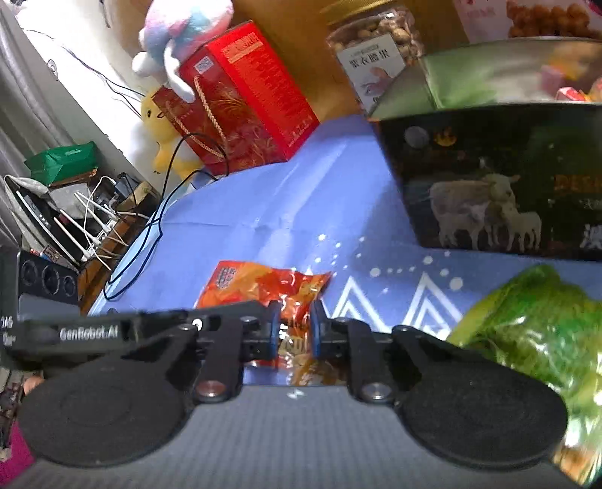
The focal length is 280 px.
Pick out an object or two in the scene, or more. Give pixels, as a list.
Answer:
- green packet (534, 324)

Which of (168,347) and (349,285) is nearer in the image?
(168,347)

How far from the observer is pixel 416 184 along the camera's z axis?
0.408 feet

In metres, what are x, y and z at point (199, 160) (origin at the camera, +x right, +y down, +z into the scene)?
(-0.177, -0.154, 0.498)

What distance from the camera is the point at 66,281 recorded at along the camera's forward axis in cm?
16.6

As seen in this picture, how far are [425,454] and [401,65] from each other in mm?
283

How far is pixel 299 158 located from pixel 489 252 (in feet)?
0.844

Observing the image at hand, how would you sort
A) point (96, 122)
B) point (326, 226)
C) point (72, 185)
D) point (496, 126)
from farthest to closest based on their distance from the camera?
point (72, 185)
point (96, 122)
point (326, 226)
point (496, 126)

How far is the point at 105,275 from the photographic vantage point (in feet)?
1.952

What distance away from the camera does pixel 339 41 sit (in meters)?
0.227

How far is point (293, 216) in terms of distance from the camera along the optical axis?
0.251 m

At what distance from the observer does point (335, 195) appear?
0.241 meters

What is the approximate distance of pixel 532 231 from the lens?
3.80 inches

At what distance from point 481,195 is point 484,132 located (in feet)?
0.105

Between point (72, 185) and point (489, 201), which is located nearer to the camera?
point (489, 201)

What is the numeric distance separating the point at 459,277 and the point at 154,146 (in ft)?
2.632

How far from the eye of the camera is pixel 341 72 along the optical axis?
0.342 metres

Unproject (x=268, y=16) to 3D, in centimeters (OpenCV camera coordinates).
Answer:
(-3.5, -32.7, 31.0)
